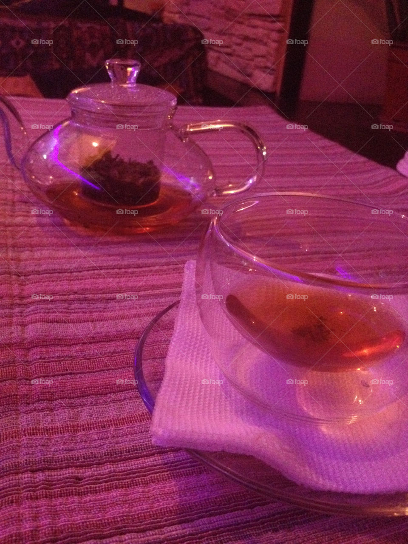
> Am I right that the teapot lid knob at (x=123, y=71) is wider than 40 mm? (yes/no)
no
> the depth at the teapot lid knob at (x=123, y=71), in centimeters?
That's 52.1 cm.
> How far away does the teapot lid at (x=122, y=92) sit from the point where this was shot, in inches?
I'd estimate 20.1 in.
